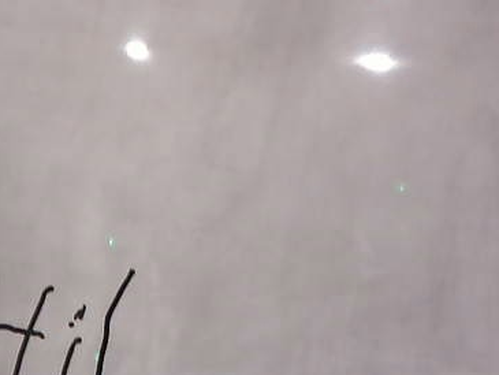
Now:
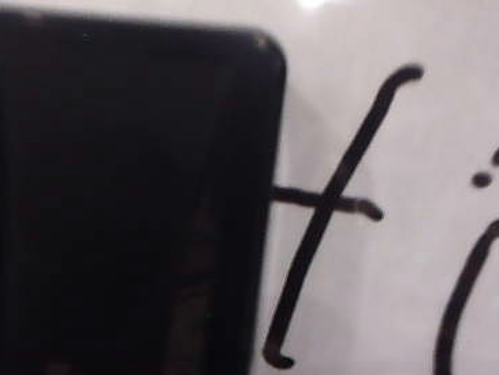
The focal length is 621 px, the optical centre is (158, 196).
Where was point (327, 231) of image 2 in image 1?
[28, 342]
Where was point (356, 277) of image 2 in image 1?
[37, 358]
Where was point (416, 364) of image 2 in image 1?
out of view
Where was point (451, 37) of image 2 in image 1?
[61, 277]
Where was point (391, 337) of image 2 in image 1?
out of view
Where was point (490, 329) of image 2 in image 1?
out of view
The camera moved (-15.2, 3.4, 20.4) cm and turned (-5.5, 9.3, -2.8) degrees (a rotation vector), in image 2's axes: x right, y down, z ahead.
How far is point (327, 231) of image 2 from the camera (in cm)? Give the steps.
In image 1: (28, 342)
Lens distortion: small
With the camera's turn undone = (28, 342) rotated by (5.5, -9.3, 2.8) degrees = (-84, 277)
Parallax in x = -84 - 327 = -411 px
Pixels from centre = -84 - 158 = -242 px
Depth = (focal length · move right - pixels from centre · move ahead) / parallax = (621 · (-15.2) - (-242) · 20.4) / (-411) = (-9439.2 - (-4936.8)) / (-411) = -4502.4 / (-411) = 11.0 cm
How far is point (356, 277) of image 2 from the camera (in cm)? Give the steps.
In image 1: (37, 358)
Lens distortion: small
With the camera's turn undone = (37, 358) rotated by (5.5, -9.3, 2.8) degrees = (-75, 293)
Parallax in x = -75 - 356 = -431 px
Pixels from centre = -75 - 158 = -233 px
Depth = (focal length · move right - pixels from centre · move ahead) / parallax = (621 · (-15.2) - (-233) · 20.4) / (-431) = (-9439.2 - (-4753.2)) / (-431) = -4686 / (-431) = 10.9 cm
